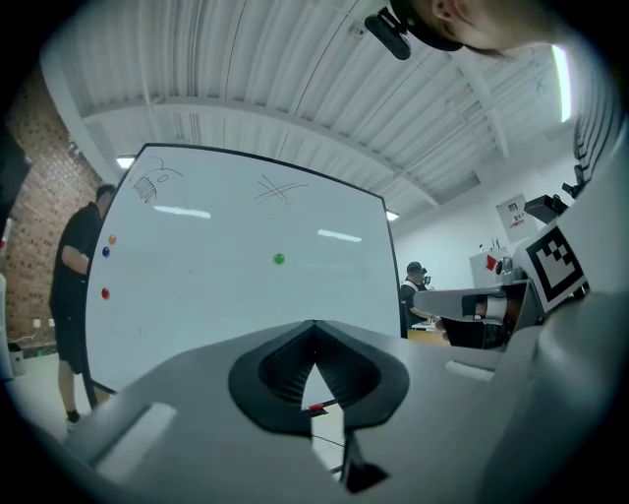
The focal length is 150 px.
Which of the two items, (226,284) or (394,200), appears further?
(394,200)

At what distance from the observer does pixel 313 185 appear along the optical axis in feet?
1.984

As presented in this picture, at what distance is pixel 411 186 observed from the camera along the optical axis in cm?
217.4

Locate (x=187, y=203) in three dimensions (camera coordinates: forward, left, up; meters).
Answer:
(0.385, 0.418, 0.157)

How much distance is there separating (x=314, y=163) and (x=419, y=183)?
6.252ft

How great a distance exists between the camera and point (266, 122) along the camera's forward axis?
127.5cm

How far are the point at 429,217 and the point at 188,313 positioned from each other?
4075 millimetres

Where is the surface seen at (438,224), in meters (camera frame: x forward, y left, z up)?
(2.715, -2.754, 0.584)

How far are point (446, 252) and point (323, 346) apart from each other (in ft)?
12.263

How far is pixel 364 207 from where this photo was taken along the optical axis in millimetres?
697

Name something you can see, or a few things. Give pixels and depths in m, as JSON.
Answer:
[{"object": "green magnet", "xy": [278, 260], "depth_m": 0.462}]

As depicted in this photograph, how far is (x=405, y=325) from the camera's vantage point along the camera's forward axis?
603mm

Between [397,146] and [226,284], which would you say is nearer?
[226,284]

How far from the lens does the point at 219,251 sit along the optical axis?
0.395 meters

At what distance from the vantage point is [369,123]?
4.638 feet

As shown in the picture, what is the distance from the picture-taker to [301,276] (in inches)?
18.79

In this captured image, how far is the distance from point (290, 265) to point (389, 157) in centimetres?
233.4

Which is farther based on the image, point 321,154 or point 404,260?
point 404,260
